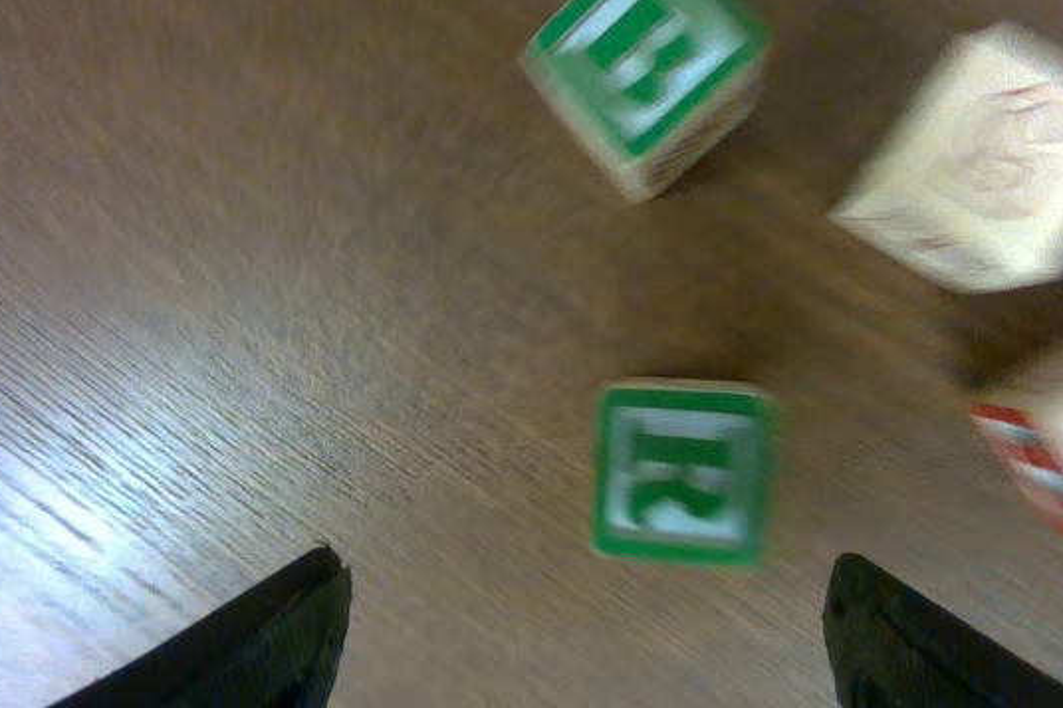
Operator: width check, the green-faced block located at (683, 429) vs 57 millimetres: is it wider
Options: No | Yes
Robot: No
